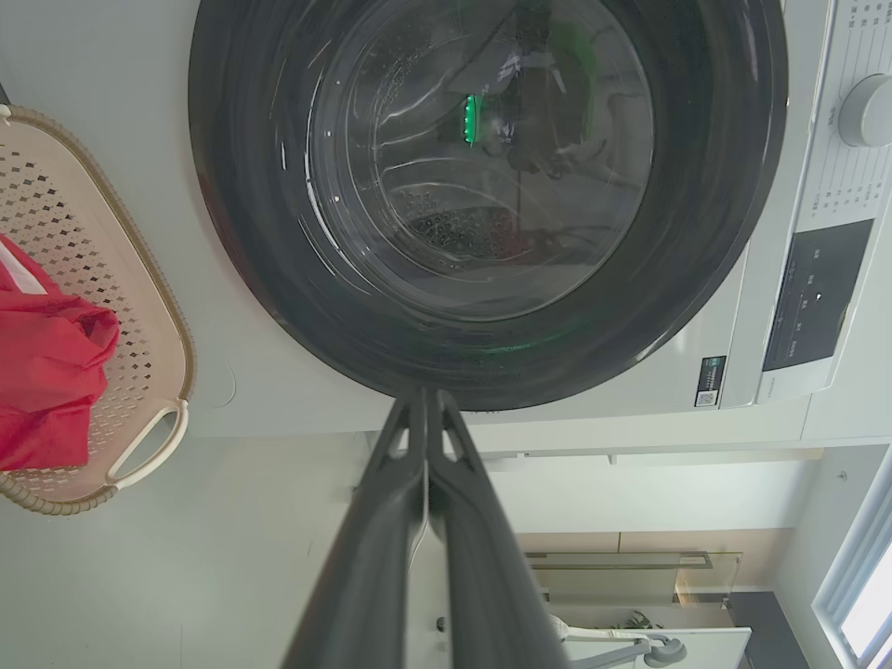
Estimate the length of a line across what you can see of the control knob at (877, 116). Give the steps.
Actual size: about 5.4 cm
Edge pixels: (875, 148), (880, 74)
Apparent size = sqrt((880 - 875)^2 + (148 - 74)^2) = 74 px
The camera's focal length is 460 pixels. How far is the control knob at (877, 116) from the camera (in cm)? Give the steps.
Depth = focal length * actual size / apparent size = 460 * 5.4 / 74 = 33.6 cm
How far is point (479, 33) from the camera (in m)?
0.360
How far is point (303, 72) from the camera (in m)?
0.359
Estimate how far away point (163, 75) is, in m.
0.353
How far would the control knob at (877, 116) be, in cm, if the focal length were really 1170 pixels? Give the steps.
Depth = focal length * actual size / apparent size = 1170 * 5.4 / 74 = 85.4 cm
